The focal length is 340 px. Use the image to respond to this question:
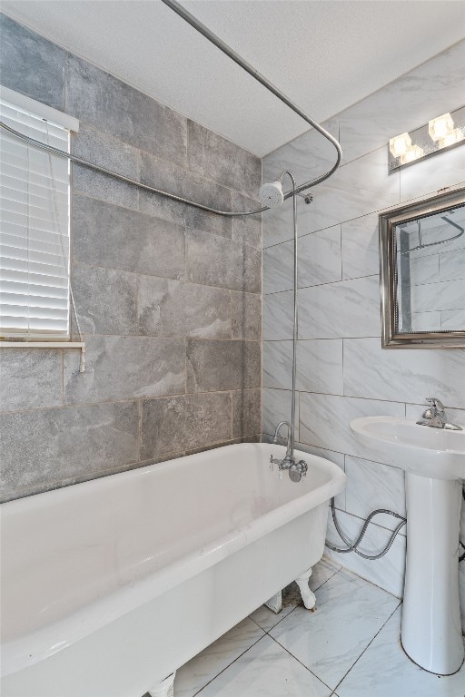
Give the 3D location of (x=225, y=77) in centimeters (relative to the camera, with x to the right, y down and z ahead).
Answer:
(-3, -131, 164)

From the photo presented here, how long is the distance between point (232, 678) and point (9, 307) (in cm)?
160

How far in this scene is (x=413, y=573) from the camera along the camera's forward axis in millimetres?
1331

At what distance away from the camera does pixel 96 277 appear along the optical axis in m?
1.56

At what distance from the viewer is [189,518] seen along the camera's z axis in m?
1.70

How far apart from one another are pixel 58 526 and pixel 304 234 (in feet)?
6.25

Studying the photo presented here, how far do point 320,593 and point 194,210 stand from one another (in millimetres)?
2093

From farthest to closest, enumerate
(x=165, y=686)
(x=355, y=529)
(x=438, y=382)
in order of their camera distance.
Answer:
(x=355, y=529), (x=438, y=382), (x=165, y=686)

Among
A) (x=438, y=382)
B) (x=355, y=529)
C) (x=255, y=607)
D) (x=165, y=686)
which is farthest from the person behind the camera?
(x=355, y=529)

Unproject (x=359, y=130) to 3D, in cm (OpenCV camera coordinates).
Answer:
(66, -113, 176)

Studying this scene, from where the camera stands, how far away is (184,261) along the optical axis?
1.89m

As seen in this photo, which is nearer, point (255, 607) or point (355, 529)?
point (255, 607)

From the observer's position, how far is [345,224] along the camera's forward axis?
1827 mm

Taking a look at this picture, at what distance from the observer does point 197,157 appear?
1960 millimetres

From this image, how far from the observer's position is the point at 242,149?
2203 millimetres

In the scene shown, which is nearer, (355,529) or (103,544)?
(103,544)

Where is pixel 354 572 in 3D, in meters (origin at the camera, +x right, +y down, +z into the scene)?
(0.64, 1.17, 1.77)

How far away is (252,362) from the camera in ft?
7.32

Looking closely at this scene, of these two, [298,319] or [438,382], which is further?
[298,319]

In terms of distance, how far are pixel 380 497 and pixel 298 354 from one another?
0.87 metres

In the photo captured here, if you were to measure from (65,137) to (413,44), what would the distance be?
1544 millimetres

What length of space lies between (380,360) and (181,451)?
1148mm

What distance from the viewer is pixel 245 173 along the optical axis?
87.4 inches
